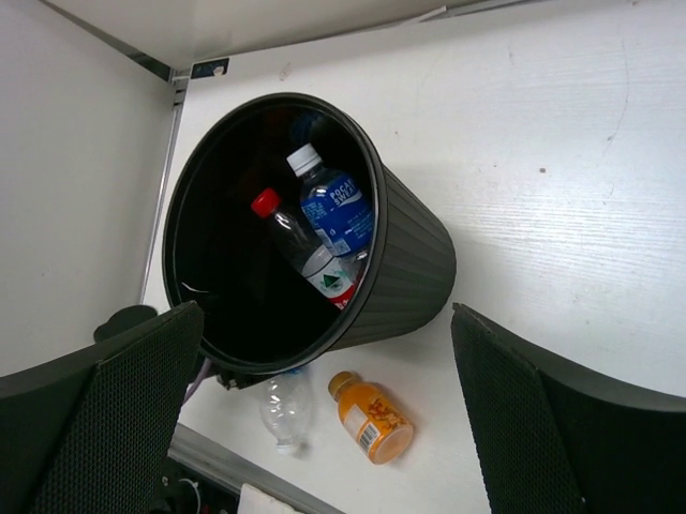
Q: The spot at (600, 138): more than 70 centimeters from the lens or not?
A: no
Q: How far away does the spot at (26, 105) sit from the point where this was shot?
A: 70.9 centimeters
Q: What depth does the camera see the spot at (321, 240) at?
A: 44.9 centimeters
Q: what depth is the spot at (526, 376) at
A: 8.9 centimeters
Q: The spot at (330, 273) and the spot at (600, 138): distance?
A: 33.6 centimeters
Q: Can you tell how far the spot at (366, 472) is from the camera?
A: 55.7 centimeters
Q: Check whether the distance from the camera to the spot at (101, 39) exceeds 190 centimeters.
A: no
